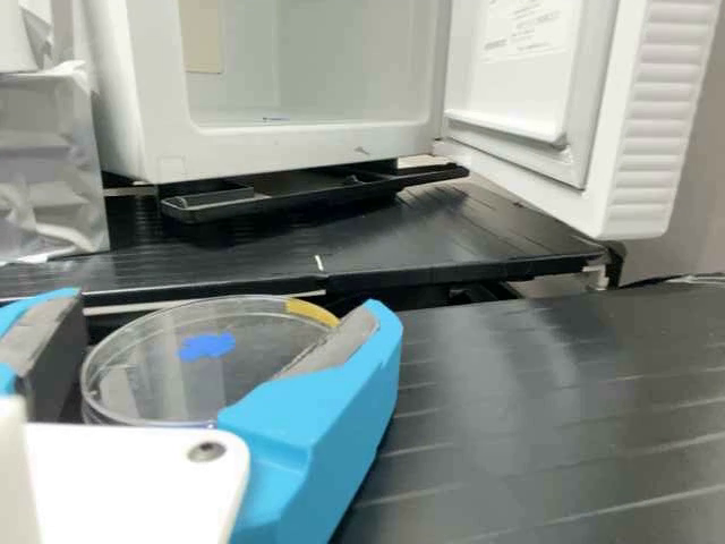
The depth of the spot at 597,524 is 12.7 cm.
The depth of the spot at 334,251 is 33.5 cm.
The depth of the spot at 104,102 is 35.5 cm.
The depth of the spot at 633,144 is 22.5 cm.
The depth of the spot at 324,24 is 59.7 cm.
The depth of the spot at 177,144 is 34.4 cm.
